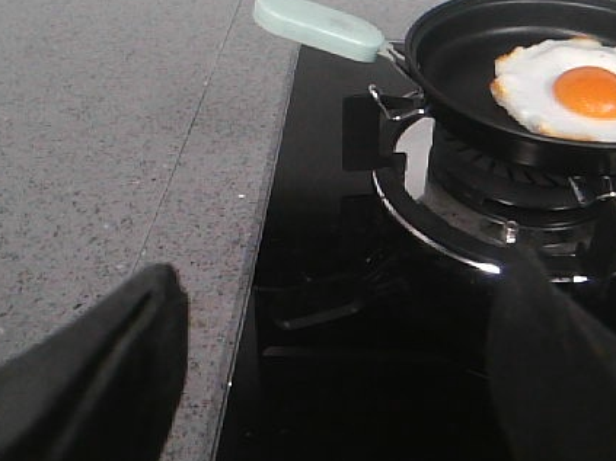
[request] What is the maximum extent of the pale green pan handle? I need it in inches. Number only.
[reply] 2.5
[request] What is the distance between the camera and the frying pan at (456, 41)? I need it in inches. Number only.
[reply] 16.6
